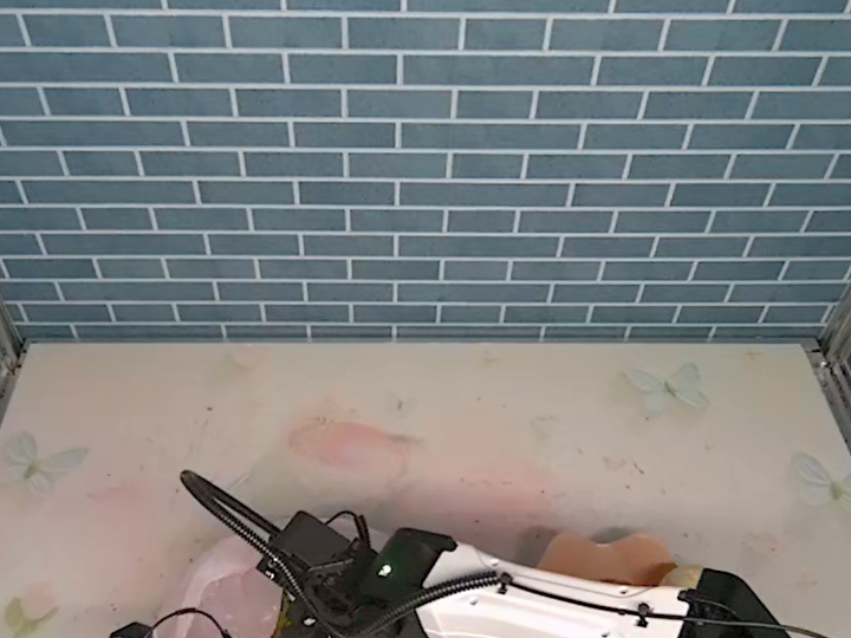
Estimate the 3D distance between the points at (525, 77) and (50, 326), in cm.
74.1
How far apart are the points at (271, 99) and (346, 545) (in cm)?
55.7
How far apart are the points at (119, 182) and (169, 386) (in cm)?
27.8
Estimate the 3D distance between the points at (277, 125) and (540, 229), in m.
0.356
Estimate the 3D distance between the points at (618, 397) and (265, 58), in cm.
62.3
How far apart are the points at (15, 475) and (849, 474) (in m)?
1.052
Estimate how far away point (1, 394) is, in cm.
123.8
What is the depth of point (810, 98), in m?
0.984
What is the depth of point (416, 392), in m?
1.193
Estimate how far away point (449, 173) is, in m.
1.062
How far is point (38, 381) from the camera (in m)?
1.207
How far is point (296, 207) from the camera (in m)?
1.096
